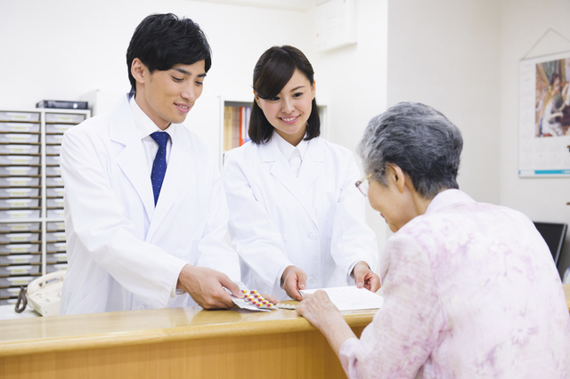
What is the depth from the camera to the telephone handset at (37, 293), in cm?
224.6
